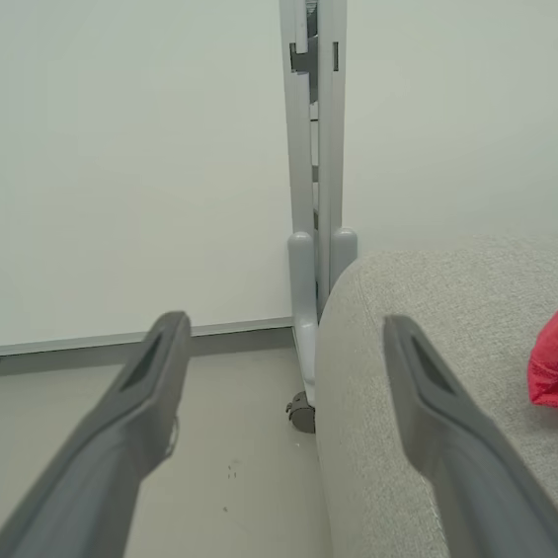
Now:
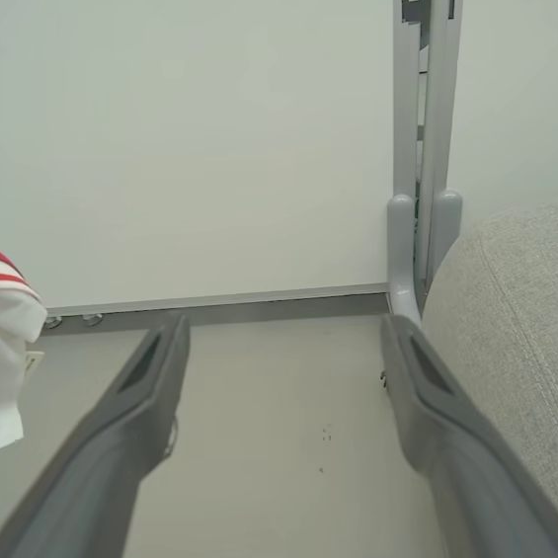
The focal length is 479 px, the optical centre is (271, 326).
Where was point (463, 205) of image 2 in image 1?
[358, 242]
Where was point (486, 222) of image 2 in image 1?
[364, 257]
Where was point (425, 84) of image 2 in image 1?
[316, 130]
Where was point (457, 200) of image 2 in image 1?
[353, 237]
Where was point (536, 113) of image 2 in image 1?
[417, 158]
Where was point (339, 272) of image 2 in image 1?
[245, 306]
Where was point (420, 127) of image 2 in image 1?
[314, 169]
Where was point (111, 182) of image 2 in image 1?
[6, 216]
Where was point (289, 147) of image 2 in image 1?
[190, 185]
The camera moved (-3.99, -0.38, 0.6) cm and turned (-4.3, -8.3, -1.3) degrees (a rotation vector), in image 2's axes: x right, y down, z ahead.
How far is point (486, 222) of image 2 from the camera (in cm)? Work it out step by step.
Match in image 1: (364, 257)
Lens distortion: small
Without the rotation = (364, 257) rotated by (4.3, 8.3, 1.3) degrees = (443, 219)
Disparity in x = 443 - 486 = -43 px
Pixels from centre = 443 - 271 = 172 px
Depth = (focal length × move right - pixels from centre × move ahead) / disparity = (479 × (-3.99) - 172 × 0.6) / (-43) = (-1911.21 - 103.2) / (-43) = -2014.41 / (-43) = 46.8 cm
